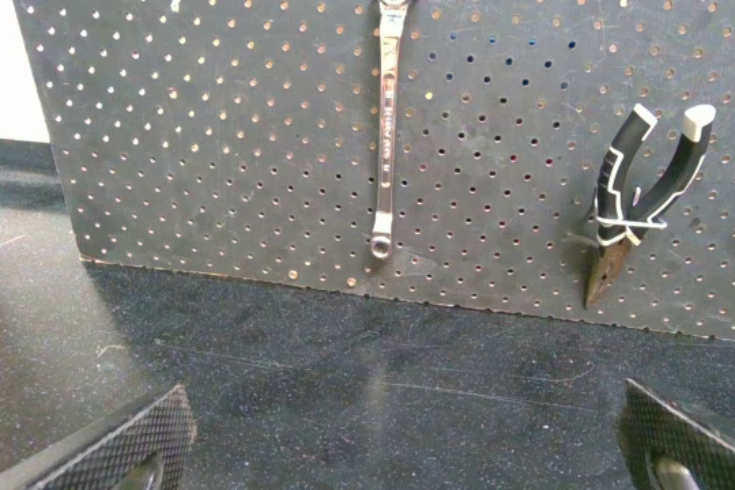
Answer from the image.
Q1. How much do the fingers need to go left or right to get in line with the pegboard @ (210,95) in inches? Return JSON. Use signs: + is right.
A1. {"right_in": -6.2}

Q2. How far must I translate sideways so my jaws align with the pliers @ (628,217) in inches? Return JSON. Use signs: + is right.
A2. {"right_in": 5.7}

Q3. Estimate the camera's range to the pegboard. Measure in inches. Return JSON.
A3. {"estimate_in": 13.1}

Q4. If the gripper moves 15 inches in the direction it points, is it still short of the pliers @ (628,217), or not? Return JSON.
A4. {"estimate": false}

